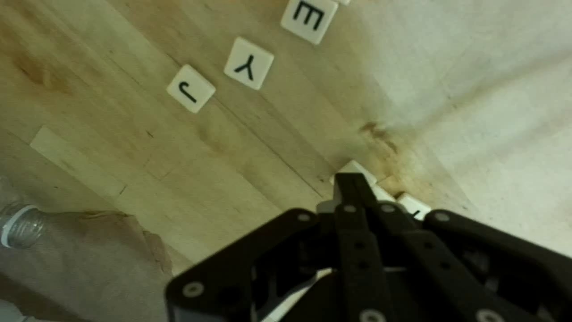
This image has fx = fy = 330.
Operator: What's the camera's distance to the partly hidden tile at column 352, row 168? Roughly is fine.
Robot: ~0.18 meters
Operator: Jaw opening for the small square cream-coloured tile at column 191, row 90? Roughly is fine.
Robot: ~0.02 meters
Operator: In three-dimensional space, how far apart are the partly hidden tile at column 352, row 168 and the small square cream-coloured tile at column 191, row 90? Roughly is fine.
Robot: ~0.09 meters
Operator: How far back from the lens is the small square cream-coloured tile at column 191, row 90? Roughly is fine.
Robot: ~0.16 meters
